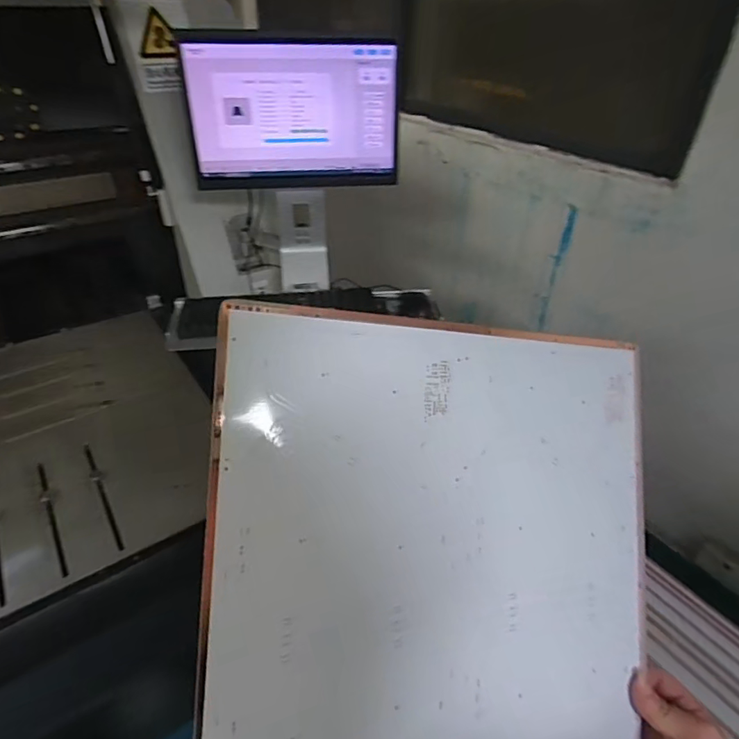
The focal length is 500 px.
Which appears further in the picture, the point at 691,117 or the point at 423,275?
the point at 423,275

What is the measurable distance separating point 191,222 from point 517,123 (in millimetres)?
1166

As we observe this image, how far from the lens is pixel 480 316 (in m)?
1.880

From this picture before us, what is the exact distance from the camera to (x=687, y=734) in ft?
1.243

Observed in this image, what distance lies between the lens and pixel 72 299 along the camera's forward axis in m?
1.572

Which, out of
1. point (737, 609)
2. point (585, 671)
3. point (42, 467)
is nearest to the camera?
point (585, 671)

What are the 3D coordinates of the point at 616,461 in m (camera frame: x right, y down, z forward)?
(0.204, 0.076, 0.416)

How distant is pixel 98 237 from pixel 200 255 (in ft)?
1.515

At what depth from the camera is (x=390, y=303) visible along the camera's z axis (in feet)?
3.856

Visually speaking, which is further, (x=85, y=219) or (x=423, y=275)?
(x=423, y=275)

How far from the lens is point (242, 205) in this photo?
129.9 centimetres

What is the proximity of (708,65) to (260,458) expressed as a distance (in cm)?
129.0

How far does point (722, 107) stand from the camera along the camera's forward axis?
1021 millimetres

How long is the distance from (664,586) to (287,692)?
0.589m

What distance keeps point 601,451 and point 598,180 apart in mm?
1169

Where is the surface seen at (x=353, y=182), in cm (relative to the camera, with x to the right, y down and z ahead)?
(-3.7, -43.1, 115.7)

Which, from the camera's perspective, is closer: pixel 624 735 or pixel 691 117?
pixel 624 735

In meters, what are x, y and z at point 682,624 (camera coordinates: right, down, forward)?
(0.402, 0.328, 0.649)

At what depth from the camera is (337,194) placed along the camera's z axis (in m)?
2.181

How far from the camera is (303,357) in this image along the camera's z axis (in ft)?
1.101

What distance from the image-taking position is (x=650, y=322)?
4.255ft

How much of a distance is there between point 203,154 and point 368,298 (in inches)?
18.34

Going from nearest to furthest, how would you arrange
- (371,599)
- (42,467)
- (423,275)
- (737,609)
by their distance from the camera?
(371,599)
(42,467)
(737,609)
(423,275)
